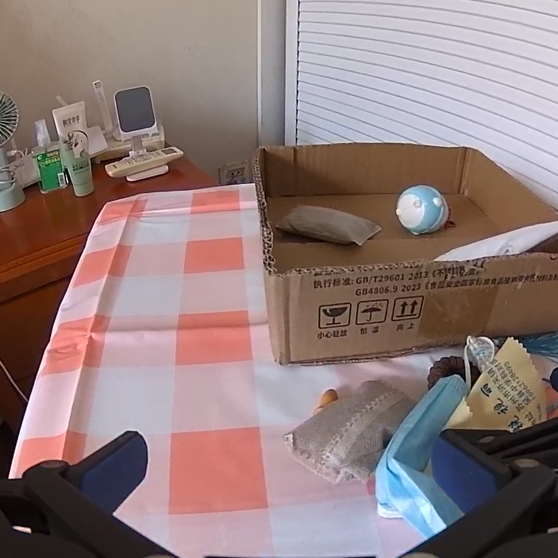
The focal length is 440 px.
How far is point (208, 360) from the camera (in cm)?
30.8
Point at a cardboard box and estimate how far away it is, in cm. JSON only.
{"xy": [378, 298], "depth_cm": 26.9}
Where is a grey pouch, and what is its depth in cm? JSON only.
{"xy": [316, 222], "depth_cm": 38.3}
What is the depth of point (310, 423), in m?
0.244
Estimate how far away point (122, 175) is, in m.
0.670
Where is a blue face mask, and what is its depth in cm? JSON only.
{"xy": [408, 494], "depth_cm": 17.6}
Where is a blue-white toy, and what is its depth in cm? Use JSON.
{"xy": [421, 206], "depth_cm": 37.9}
